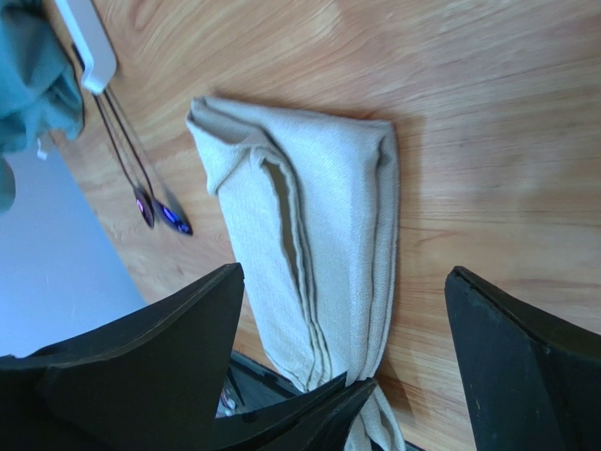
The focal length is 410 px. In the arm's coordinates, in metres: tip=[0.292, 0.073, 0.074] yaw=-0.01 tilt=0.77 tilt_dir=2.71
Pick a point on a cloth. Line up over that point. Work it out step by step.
Cloth: at (302, 165)
Spot straight below the gripper: (431, 204)
Error right in the image ≈ -0.078 m
Error up in the image ≈ -0.001 m
Image right, in the arm's axes = (cos(yaw), sin(yaw)) = (cos(-0.01), sin(-0.01)) = (1.000, -0.010)
Image up, in the arm's axes = (-sin(yaw), cos(yaw)) = (0.010, 1.000)
Move = error right × image right + error up × image up = -0.078 × (1.000, -0.010) + (-0.001) × (0.010, 1.000) = (-0.078, 0.000) m
Goal = tip + move = (0.292, 0.073) + (-0.078, 0.000) = (0.214, 0.073) m
Distance to move = √((-0.078)² + 0.000²) = 0.078 m
Already lined up (within 0.02 m)? 0.078 ≥ 0.02, so no
